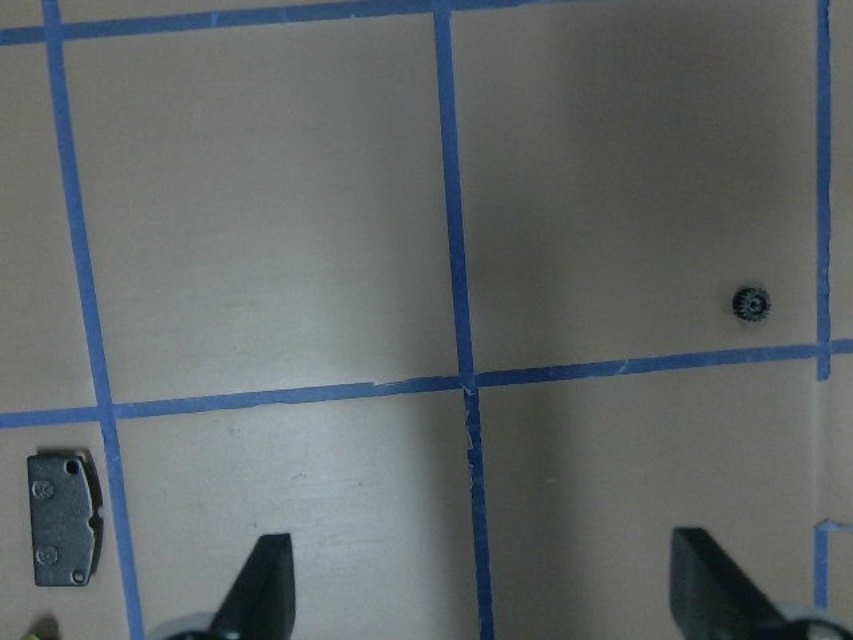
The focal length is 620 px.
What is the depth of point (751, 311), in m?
0.417
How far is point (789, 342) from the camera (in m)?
0.424
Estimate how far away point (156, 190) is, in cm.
39.3
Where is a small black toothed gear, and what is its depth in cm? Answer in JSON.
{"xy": [751, 303], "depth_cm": 41.7}
